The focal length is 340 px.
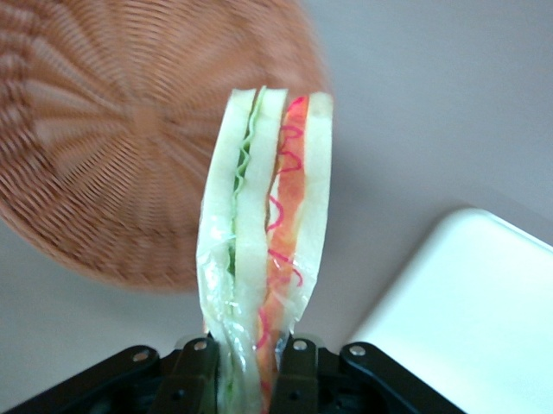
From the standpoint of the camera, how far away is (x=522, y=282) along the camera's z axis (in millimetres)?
333

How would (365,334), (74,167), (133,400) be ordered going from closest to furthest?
(133,400), (74,167), (365,334)

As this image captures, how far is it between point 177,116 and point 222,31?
0.253ft

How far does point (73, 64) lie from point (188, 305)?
0.823 ft

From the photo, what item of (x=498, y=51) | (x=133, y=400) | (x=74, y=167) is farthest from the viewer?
(x=74, y=167)

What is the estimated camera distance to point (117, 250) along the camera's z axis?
0.312 meters

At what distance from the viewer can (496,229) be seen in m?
0.314

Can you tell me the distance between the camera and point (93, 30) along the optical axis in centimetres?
26.6

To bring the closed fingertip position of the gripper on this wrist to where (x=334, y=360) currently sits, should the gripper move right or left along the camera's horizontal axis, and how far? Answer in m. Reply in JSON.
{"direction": "right", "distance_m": 0.032}

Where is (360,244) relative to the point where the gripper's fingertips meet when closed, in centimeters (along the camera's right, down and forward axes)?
(9.2, -2.0, 16.5)

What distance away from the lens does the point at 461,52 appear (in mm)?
265

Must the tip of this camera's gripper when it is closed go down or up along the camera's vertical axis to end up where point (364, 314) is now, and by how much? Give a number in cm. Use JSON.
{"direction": "down", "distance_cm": 5.7}

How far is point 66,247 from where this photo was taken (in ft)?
0.974

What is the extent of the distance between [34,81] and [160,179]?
0.423 ft

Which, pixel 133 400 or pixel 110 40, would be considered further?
pixel 110 40

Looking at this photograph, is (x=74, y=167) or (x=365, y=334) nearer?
(x=74, y=167)

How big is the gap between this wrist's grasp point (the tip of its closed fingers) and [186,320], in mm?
234

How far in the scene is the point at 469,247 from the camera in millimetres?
322

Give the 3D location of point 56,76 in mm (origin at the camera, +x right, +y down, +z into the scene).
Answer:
(-186, -114, 279)

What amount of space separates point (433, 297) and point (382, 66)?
23.1 cm

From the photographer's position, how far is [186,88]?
0.911ft

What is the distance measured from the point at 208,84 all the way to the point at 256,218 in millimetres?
190

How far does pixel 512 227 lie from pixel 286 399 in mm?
317

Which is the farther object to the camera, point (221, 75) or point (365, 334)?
point (365, 334)

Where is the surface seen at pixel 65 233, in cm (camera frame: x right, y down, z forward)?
(-19.3, 2.0, 30.1)

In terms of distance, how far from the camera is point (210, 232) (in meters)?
0.126

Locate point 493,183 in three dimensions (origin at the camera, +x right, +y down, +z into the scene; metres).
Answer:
(0.194, -0.026, 0.300)
